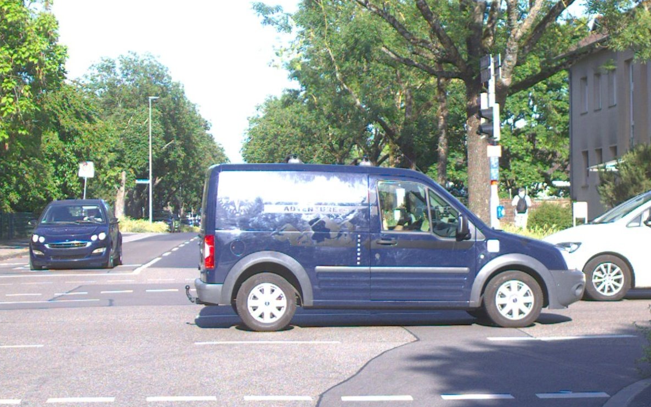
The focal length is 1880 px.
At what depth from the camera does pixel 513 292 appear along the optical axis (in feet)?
66.4

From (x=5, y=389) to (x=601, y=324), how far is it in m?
8.51

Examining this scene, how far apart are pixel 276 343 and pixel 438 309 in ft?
7.42

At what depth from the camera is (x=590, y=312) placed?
74.5 feet

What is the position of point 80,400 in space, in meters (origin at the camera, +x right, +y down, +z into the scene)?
(-1.75, 1.40, 13.40)

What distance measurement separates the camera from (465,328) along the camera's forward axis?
20.3 metres

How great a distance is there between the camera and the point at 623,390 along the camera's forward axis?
1389 centimetres

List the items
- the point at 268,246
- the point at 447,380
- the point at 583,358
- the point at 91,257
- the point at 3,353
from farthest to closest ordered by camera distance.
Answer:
the point at 91,257 > the point at 268,246 > the point at 3,353 > the point at 583,358 > the point at 447,380

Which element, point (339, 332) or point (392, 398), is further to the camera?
point (339, 332)

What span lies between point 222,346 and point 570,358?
363cm

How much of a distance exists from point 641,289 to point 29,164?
44899 mm

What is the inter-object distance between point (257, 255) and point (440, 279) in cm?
198

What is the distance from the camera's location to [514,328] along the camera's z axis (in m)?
20.1

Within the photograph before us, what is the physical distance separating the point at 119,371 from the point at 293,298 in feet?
15.5

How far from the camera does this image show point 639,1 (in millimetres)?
35011

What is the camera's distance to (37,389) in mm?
14268

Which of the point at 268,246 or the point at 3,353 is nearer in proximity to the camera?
the point at 3,353

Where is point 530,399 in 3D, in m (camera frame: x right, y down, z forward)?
(1.45, 1.38, 13.38)

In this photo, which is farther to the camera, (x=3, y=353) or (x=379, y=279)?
(x=379, y=279)

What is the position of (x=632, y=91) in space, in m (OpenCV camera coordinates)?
(10.98, -3.96, 67.56)

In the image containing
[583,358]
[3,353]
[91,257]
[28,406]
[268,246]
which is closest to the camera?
[28,406]

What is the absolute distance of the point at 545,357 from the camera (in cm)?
1652

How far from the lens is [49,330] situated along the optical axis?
20385 mm
